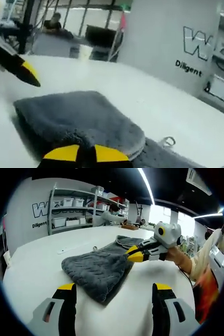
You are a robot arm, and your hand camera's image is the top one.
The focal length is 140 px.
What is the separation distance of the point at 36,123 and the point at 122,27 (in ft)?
8.864

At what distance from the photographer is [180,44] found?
232.3cm

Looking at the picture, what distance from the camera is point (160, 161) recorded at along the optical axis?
0.620ft

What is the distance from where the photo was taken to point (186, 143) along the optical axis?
0.890ft

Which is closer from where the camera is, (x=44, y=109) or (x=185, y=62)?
(x=44, y=109)

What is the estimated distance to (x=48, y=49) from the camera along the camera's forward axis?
2.267 m

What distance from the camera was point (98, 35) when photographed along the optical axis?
360.1 centimetres

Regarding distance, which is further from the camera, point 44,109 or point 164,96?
point 164,96

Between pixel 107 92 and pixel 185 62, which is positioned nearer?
pixel 107 92

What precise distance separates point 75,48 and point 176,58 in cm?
176.9

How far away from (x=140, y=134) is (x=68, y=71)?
1.236 ft

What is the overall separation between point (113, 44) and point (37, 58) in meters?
2.356

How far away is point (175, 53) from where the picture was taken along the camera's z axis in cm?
239.6

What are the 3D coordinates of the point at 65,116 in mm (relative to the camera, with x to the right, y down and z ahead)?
(-63, 47, 189)

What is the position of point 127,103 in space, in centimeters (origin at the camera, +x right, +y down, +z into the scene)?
(4.2, 5.3, 38.9)

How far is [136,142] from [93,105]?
0.101 meters

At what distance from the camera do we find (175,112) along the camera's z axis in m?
0.443

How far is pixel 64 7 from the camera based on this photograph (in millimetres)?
4660

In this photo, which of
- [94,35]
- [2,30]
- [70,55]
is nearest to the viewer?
[2,30]

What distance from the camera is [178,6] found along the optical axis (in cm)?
220.8

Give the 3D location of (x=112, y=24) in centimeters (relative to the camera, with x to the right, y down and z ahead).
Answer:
(5.9, -161.8, 369.5)

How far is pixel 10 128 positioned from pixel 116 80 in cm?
46.4

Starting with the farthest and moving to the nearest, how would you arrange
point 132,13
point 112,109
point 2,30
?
1. point 132,13
2. point 2,30
3. point 112,109
